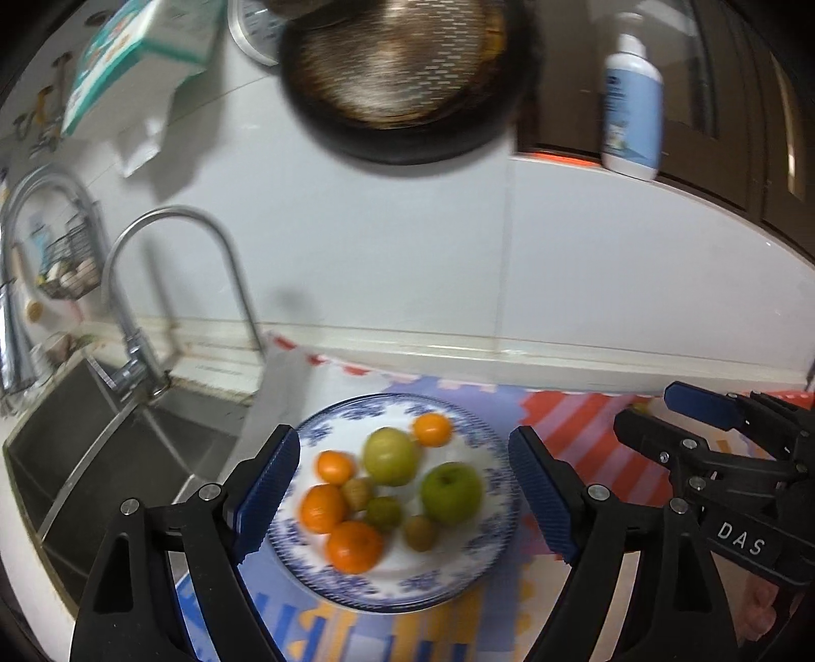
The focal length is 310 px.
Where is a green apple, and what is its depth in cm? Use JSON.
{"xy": [451, 491], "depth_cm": 20.0}
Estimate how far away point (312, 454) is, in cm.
27.3
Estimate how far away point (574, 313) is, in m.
0.290
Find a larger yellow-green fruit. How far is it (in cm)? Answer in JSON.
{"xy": [389, 456], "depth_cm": 23.5}
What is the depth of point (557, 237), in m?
0.250
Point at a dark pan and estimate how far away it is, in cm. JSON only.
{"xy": [402, 86], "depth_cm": 16.9}
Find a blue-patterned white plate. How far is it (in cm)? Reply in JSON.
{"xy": [356, 413], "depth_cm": 31.2}
